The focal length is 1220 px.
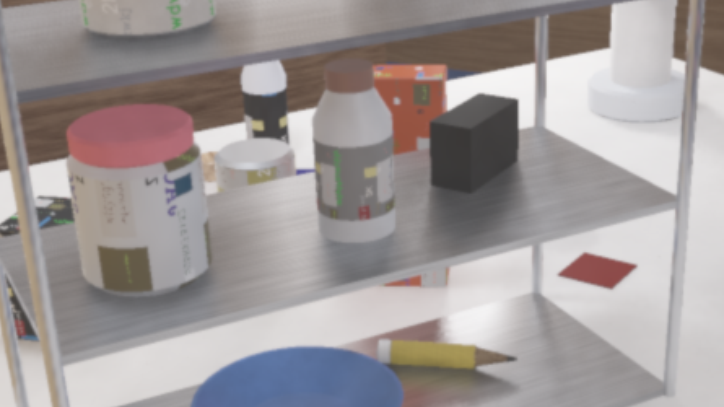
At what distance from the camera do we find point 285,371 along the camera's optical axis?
0.88m

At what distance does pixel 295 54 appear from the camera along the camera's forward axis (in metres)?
0.65

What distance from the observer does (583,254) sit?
1.08 metres

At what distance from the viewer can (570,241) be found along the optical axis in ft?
3.65

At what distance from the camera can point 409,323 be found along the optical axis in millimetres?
983

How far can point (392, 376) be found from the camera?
0.85 metres

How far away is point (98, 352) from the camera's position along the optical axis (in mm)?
660

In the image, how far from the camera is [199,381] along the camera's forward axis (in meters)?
0.92

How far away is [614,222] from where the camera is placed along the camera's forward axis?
2.588ft

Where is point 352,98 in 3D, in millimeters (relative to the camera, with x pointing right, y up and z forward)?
(-6, 63, 740)

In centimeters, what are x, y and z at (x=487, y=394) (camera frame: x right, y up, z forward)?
(8.9, -13.6, 86.7)
